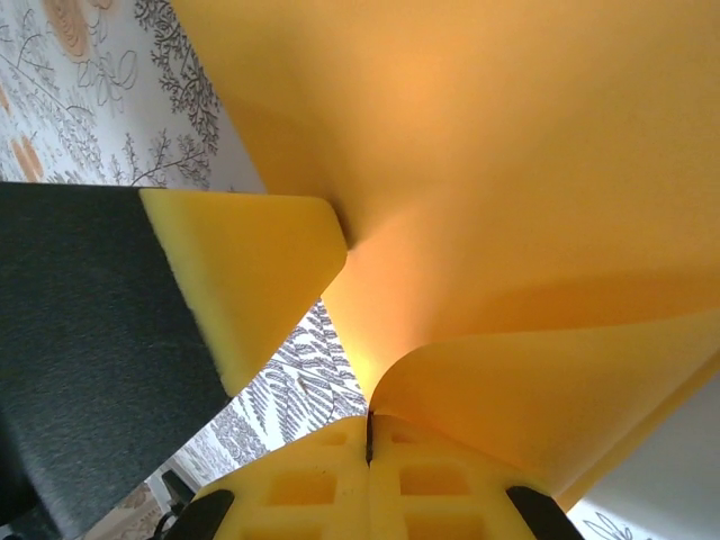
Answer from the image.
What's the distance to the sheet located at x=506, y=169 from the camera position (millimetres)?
66 mm.

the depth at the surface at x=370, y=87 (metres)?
0.077 m.

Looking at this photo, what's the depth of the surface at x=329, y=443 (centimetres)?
7.8 cm.

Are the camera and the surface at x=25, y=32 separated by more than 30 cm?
Nope.

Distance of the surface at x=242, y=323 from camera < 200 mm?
Yep.

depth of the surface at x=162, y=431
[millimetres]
68 mm.

